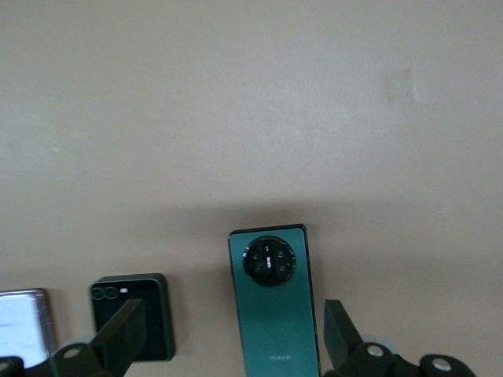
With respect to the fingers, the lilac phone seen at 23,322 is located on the left.
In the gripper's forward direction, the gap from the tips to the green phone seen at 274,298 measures 10.8 cm.
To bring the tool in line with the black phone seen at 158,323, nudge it left.
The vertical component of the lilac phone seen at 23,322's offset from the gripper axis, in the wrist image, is 7.5 cm down.
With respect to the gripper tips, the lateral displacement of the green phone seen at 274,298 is 2.9 cm to the right.
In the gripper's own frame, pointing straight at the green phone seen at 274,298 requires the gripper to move down.
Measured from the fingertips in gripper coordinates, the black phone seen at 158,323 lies 8.0 cm to the left, 7.3 cm down and 11.5 cm forward.
